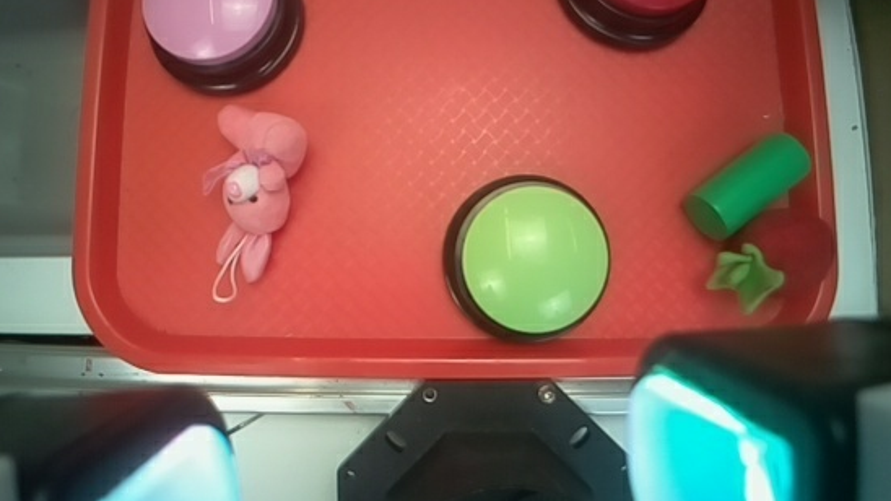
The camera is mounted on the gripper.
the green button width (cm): 7.2
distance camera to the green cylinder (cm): 27.0
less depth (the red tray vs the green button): green button
